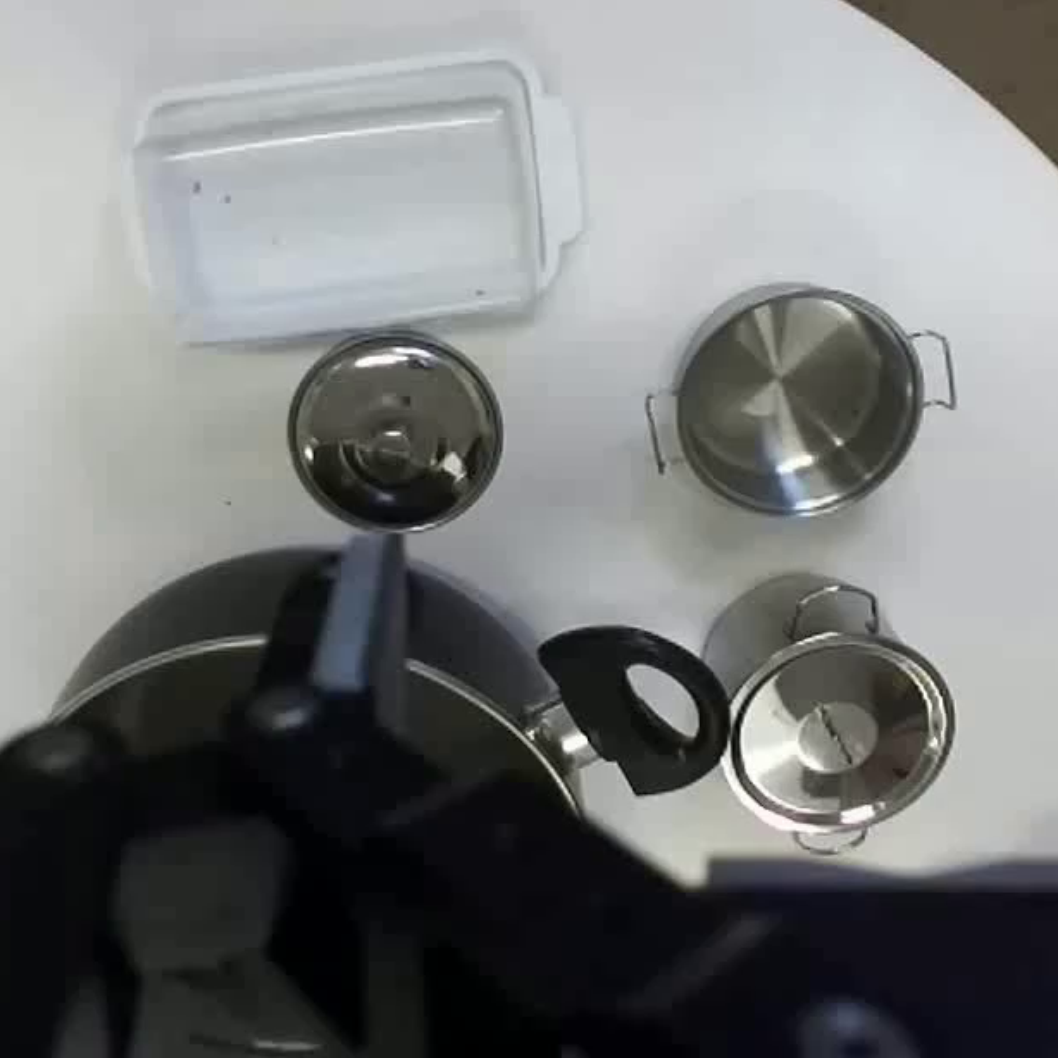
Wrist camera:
* **small steel lid pixel:** (395, 433)
* **pixel of the lidded steel pot:** (841, 731)
* **the open small steel pot grasp width:** 10.3 cm
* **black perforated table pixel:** no black perforated table in view
